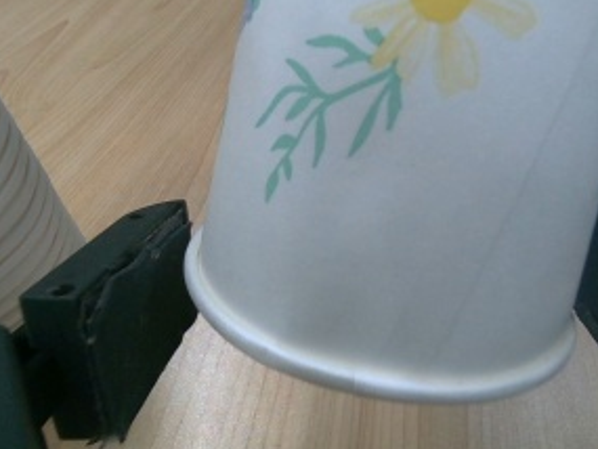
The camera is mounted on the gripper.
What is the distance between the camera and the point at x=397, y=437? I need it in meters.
Around 0.160m.
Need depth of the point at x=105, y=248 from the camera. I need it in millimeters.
Around 77mm.
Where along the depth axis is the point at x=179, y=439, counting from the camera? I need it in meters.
Around 0.163m.
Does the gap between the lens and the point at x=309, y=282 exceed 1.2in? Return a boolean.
True
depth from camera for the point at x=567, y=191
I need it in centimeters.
Around 5.7cm.
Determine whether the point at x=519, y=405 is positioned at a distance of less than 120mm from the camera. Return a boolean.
False
